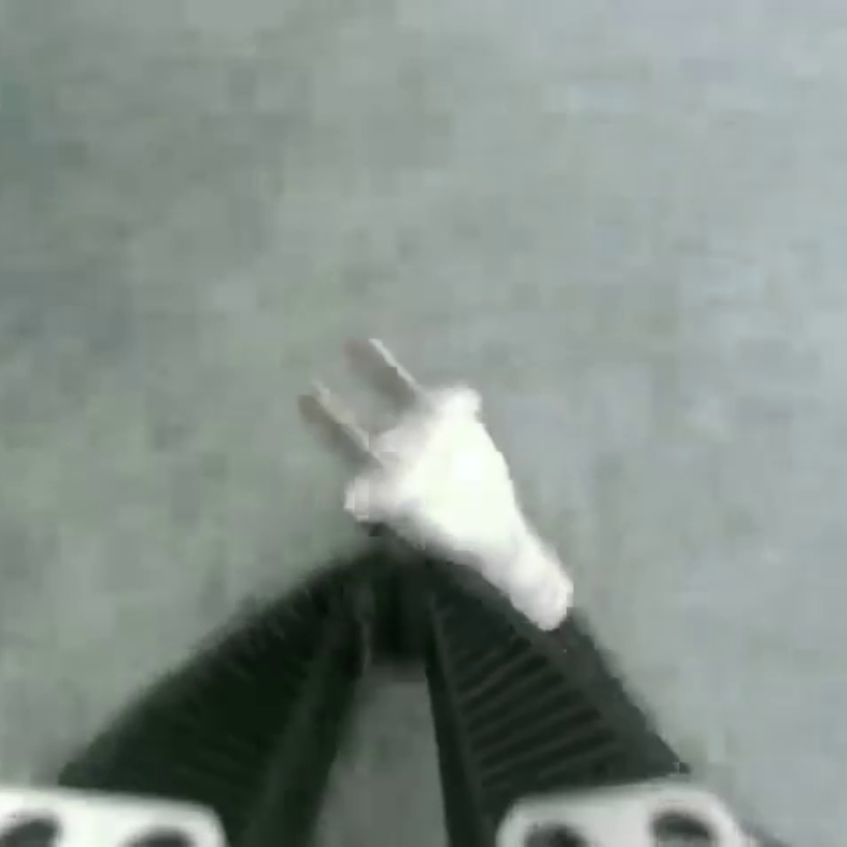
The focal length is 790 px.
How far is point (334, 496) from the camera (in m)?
0.107
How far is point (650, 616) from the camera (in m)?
0.136
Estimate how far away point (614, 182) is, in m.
0.135
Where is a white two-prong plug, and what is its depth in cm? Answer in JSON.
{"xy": [436, 470], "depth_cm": 11.0}
